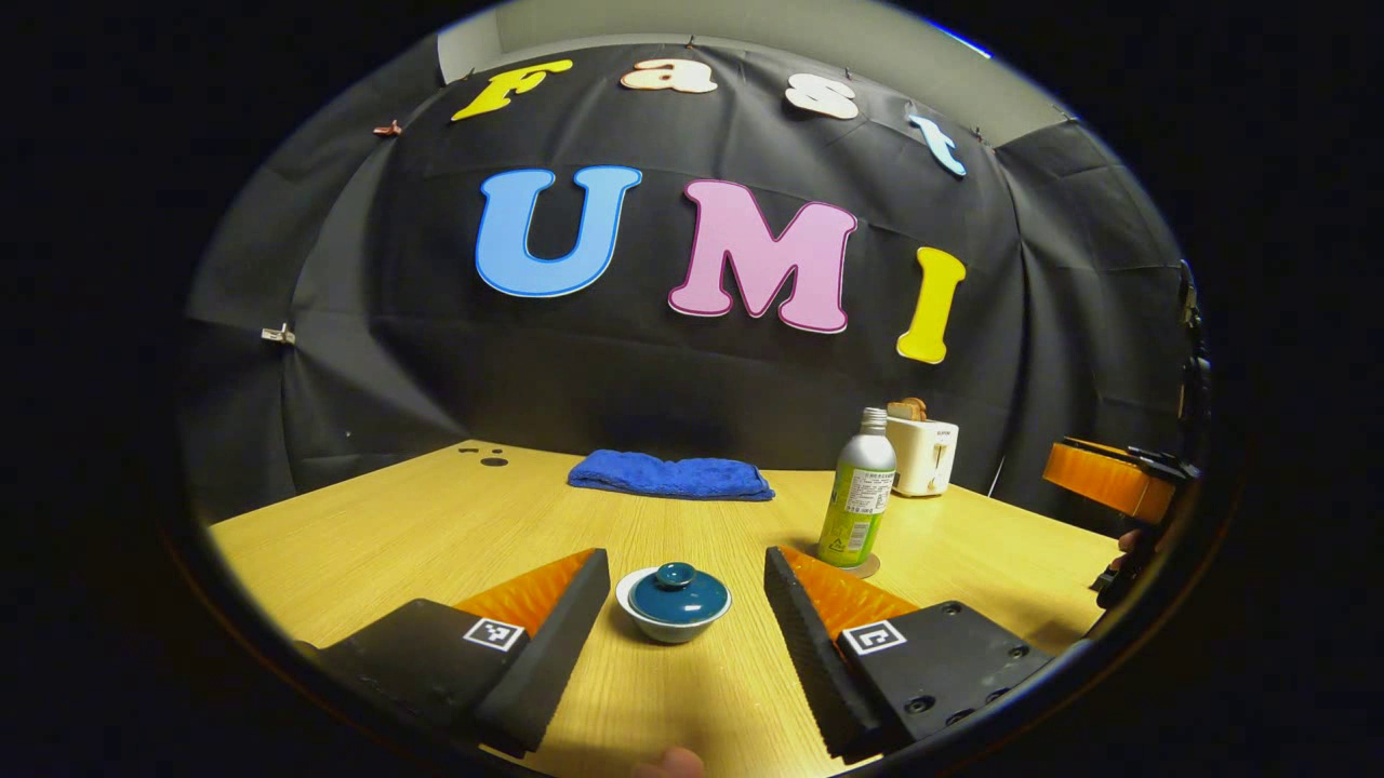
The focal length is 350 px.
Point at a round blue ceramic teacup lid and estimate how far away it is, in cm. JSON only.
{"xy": [679, 595], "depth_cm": 18.9}
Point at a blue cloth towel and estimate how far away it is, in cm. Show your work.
Position in the image: (617, 471)
Opposite edges: (573, 468), (768, 483)
Apparent span = √((768 − 573)² + (483 − 468)²) = 196 px
True span ≈ 34.2 cm
Distance = focal length × true span / apparent span = 350 × 34.2 / 196 = 61.1 cm
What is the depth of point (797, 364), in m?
0.721
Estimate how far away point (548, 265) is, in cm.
60.0
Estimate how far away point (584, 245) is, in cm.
60.4
